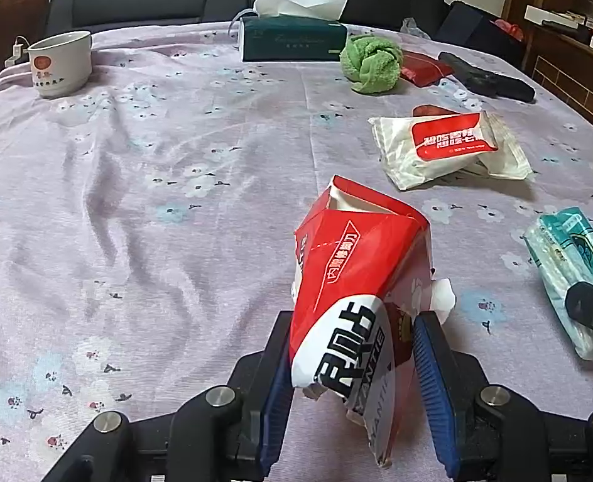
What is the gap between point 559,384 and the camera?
0.476ft

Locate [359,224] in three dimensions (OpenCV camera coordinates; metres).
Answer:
(0.019, -0.005, 0.117)

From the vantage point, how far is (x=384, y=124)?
0.288m

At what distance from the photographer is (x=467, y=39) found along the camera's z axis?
3.740 feet

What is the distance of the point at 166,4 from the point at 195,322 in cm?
158.4

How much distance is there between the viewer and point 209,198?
24.2 cm

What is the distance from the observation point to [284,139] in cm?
30.8

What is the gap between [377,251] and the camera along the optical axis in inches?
4.20

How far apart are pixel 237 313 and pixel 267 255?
0.138ft

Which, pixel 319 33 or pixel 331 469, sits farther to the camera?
pixel 319 33

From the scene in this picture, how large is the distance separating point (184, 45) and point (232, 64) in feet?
0.365

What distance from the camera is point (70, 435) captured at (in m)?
0.121

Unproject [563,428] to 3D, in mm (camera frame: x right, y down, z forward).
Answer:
(54, 41, 60)

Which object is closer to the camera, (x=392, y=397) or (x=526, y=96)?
(x=392, y=397)

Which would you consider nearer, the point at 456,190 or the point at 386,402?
the point at 386,402

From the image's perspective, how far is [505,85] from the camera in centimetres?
46.3

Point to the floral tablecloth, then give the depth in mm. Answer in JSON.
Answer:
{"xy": [110, 181], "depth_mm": 245}

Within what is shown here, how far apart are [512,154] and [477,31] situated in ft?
3.822

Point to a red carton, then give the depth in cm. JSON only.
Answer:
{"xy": [355, 269], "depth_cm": 10.4}
